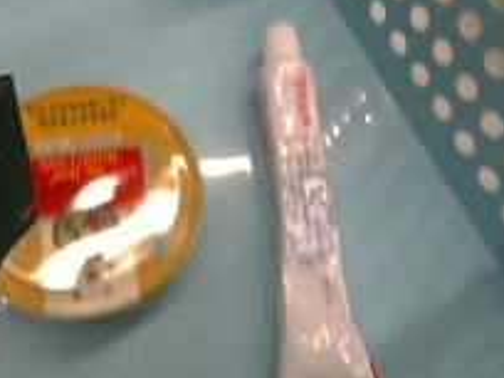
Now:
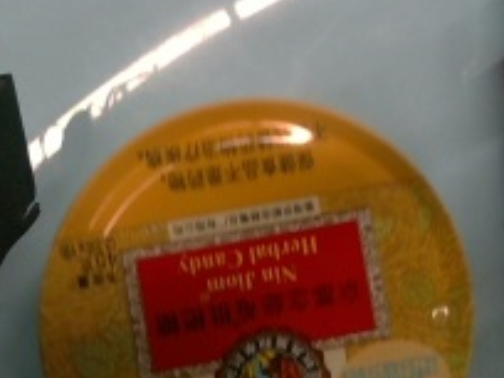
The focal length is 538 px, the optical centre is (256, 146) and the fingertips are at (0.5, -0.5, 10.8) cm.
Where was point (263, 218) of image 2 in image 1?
[88, 142]
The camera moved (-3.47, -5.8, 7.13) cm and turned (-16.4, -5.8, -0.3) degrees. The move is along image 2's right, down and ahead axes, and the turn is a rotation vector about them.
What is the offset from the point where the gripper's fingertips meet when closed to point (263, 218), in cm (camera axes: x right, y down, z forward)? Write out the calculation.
Same point in image 1: (88, 142)
Lens distortion: small
Corrected for the turn = (88, 142) rotated by (16.4, 5.8, 0.3) degrees = (141, -15)
Shift in y = -15 − 218 = -233 px
Pixels from centre = -15 − 146 = -161 px
Depth = (focal length × move down − pixels from centre × move ahead) / shift = (538 × (-5.8) − (-161) × 7.13) / (-233) = (-3120.4 − (-1147.93)) / (-233) = -1972.47 / (-233) = 8.5 cm
Right of the camera = (x − centre x) × depth / focal length = (263 − 256) × 8.5 / 538 = 0.1 cm
Down from the camera = (y − centre y) × depth / focal length = (218 − 146) × 8.5 / 538 = 1.1 cm
Offset = (right, down, depth) − fingertips = (0.1, 1.1, 8.5) − (0.5, -0.5, 10.8) = (-0.4, 1.6, -2.3) cm
Between the fingers? maybe
